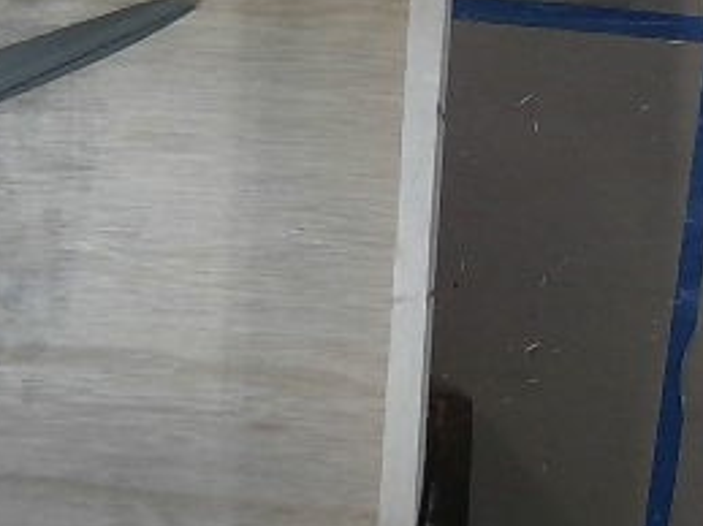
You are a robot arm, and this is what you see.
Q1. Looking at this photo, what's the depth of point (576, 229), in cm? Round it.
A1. Roughly 49cm from the viewpoint.

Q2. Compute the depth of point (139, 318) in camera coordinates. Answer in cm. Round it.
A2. The depth is 38cm.

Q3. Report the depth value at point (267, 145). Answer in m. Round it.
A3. Its depth is about 0.38m.

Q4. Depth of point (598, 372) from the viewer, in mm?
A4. That's 496mm.

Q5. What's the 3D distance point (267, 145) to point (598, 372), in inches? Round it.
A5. About 7in apart.

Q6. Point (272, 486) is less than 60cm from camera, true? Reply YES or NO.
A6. YES.

